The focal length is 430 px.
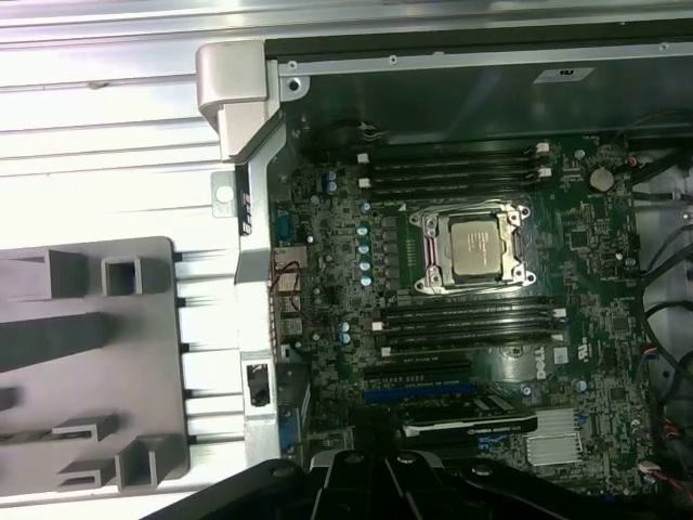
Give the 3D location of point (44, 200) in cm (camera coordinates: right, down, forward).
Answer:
(-26.5, -5.8, 37.4)

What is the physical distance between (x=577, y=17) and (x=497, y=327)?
28.8 centimetres

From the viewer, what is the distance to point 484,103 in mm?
280

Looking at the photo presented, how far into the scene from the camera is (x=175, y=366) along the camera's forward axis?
366 mm

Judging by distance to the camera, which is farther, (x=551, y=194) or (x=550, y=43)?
(x=551, y=194)

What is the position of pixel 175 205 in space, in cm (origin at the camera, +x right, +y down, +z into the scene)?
(-14.8, -5.4, 37.6)

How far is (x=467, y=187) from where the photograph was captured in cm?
36.0

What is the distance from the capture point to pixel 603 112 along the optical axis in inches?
12.36

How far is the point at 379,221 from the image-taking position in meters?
0.359

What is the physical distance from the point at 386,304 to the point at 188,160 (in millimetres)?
213

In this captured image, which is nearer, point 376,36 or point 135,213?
point 376,36

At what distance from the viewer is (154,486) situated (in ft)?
1.066

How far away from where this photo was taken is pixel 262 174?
224 mm

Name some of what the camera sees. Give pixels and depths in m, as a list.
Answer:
- processor socket (476, 247): 0.353 m

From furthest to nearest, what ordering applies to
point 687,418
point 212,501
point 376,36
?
point 687,418 → point 376,36 → point 212,501

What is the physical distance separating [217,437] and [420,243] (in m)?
0.241

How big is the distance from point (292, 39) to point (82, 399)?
0.335 m

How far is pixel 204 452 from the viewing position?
1.209 ft
